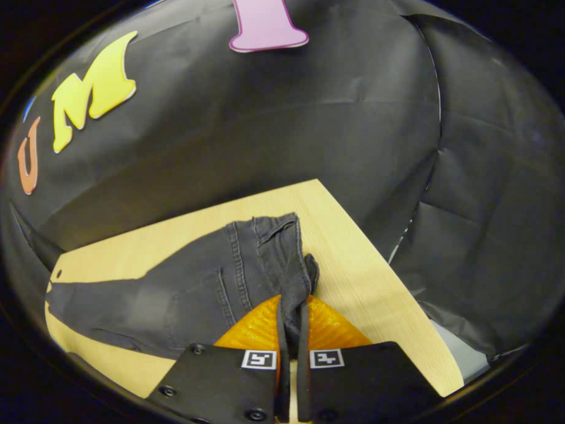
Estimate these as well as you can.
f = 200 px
In camera coordinates, the pale wooden table at (351, 253) has a depth of 26.2 cm.
Relative to the camera, the spot at pixel (413, 140) sits at a depth of 41.7 cm.
The spot at pixel (324, 224) lies at a distance from the pale wooden table at (351, 253) of about 8.6 cm.
